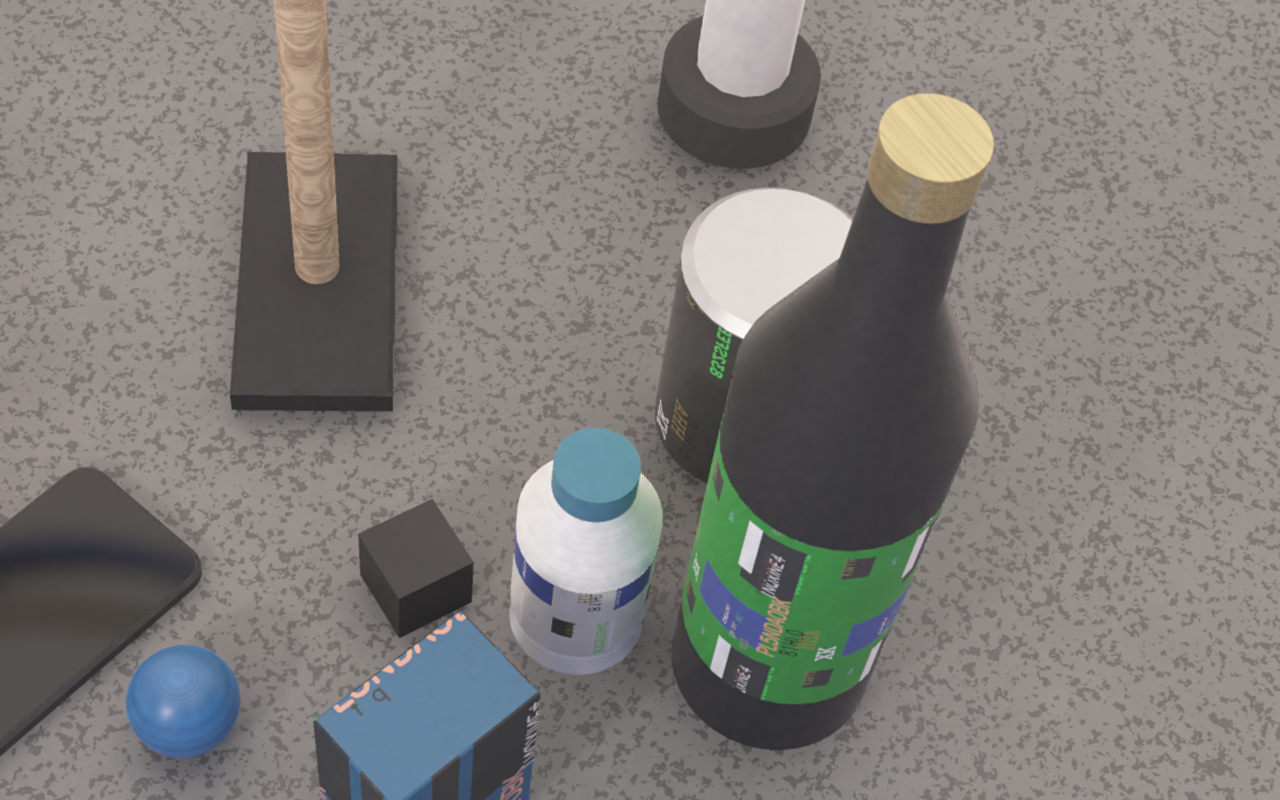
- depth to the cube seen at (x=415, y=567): 29.5 inches
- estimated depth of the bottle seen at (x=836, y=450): 23.5 inches
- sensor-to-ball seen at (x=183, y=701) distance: 27.8 inches
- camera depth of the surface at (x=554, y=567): 27.8 inches
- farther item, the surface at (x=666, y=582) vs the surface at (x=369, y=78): the surface at (x=369, y=78)
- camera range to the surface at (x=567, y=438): 27.4 inches
